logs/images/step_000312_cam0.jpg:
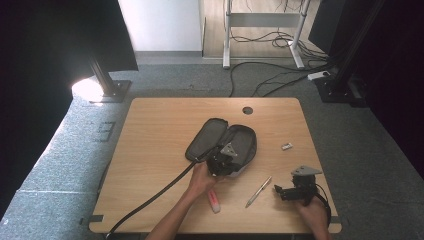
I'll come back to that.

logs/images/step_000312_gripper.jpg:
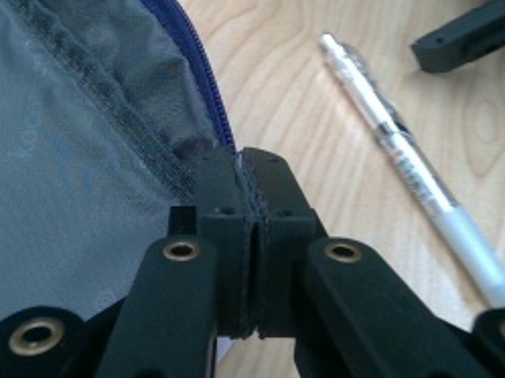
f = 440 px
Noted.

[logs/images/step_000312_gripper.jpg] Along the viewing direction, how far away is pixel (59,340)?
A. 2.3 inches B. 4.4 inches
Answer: A
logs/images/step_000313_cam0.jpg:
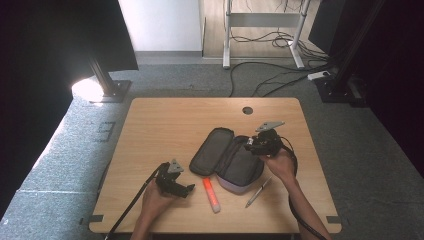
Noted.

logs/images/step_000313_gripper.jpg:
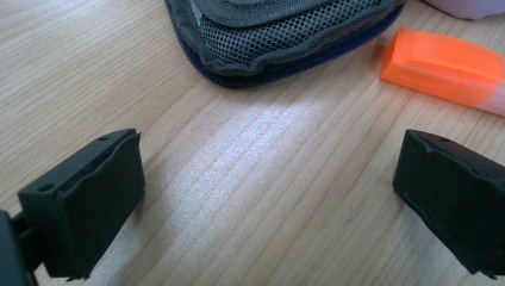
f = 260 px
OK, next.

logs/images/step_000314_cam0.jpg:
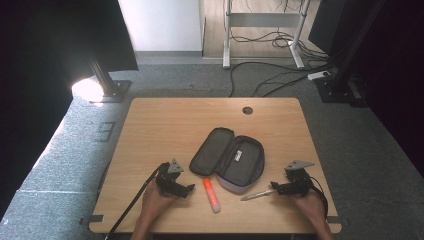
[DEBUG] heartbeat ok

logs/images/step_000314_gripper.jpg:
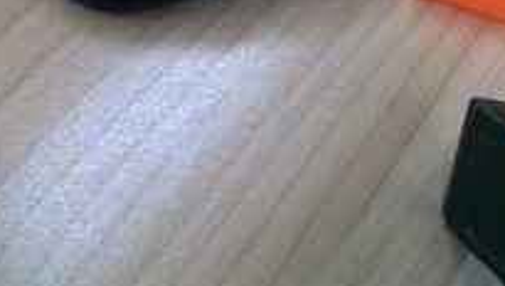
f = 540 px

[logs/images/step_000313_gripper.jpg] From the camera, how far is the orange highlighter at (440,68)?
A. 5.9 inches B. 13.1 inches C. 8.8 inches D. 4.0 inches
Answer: D
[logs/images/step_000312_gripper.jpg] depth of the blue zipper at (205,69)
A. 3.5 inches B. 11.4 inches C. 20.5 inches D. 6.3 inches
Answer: D
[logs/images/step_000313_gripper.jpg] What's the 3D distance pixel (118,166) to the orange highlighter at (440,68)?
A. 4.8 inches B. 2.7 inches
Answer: A
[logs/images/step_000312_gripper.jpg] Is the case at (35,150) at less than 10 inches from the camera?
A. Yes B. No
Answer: A
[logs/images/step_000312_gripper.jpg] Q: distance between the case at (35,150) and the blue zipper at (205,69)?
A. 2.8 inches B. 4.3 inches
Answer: A
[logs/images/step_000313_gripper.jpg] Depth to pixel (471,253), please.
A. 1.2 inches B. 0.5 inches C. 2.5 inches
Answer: C
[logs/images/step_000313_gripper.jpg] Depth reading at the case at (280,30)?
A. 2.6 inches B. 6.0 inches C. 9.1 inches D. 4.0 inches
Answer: D
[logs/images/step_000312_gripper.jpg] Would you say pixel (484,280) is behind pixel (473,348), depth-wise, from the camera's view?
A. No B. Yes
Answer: B
